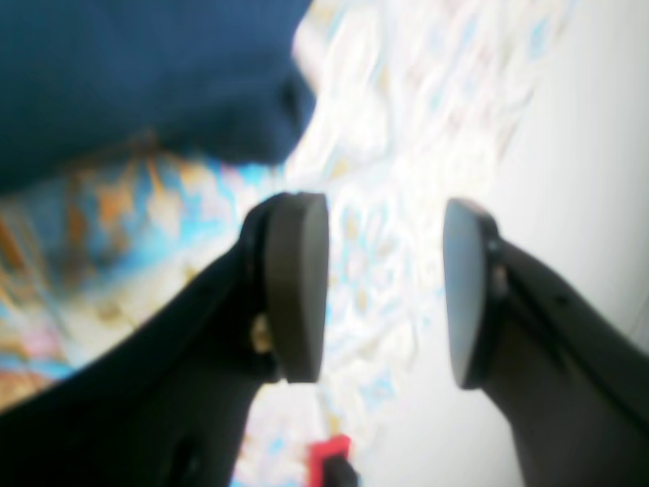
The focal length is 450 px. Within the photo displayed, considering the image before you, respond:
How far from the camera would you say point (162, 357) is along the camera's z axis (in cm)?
6.9

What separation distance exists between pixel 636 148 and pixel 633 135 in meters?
0.019

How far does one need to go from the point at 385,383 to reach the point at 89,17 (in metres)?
0.246

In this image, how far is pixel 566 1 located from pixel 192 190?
305mm

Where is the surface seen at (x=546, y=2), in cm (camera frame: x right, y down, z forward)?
(15.7, -17.0, 30.0)

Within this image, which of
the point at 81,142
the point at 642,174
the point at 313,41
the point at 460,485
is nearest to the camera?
the point at 81,142

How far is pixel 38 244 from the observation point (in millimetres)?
172

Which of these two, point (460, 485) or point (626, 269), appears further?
point (626, 269)

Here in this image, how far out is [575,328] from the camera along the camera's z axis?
2.65 inches

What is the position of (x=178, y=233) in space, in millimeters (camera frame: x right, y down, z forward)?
(-61, -4, 199)

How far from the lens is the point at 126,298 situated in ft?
0.633

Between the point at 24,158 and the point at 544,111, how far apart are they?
32.6 centimetres

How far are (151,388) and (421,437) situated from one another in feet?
1.023

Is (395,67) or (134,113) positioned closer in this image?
(134,113)

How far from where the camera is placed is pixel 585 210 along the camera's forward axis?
407mm

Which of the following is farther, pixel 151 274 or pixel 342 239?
pixel 342 239

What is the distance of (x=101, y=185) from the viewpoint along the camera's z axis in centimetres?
17.9

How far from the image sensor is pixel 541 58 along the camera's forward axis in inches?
12.27

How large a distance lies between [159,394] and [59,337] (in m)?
0.142

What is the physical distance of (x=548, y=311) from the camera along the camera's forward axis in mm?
72

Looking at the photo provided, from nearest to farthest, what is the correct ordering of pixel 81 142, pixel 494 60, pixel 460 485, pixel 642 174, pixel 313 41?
pixel 81 142 < pixel 313 41 < pixel 494 60 < pixel 460 485 < pixel 642 174

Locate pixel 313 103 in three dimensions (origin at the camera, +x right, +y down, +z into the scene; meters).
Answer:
(-0.004, -0.067, 0.217)

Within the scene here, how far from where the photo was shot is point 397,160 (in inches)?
10.06
